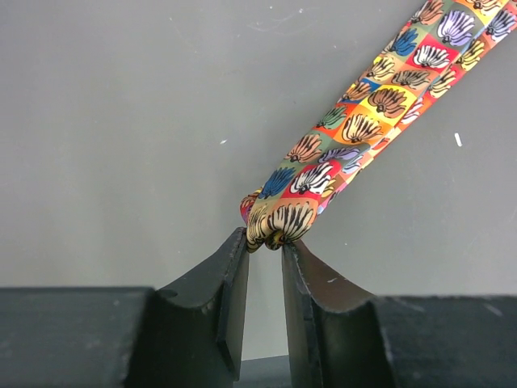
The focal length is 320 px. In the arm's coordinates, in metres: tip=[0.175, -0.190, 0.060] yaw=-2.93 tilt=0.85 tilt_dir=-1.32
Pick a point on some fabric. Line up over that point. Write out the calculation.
Fabric: at (449, 34)
Where the gripper would land: (258, 236)
Offset right in the picture ≈ 0.096 m
Offset up in the picture ≈ 0.099 m
Picture right, in the arm's axes = (cos(yaw), sin(yaw)) = (cos(-2.93), sin(-2.93)) = (-0.978, -0.210)
Picture up, in the arm's axes = (-sin(yaw), cos(yaw)) = (0.210, -0.978)
Move = offset right × picture right + offset up × picture up = 0.096 × (-0.978, -0.210) + 0.099 × (0.210, -0.978) = (-0.073, -0.117) m
Goal = tip + move = (0.175, -0.190) + (-0.073, -0.117) = (0.102, -0.307) m
Length of the move = √((-0.073)² + (-0.117)²) = 0.138 m
Lined up before the move (within 0.02 m)? 0.138 ≥ 0.02, so no
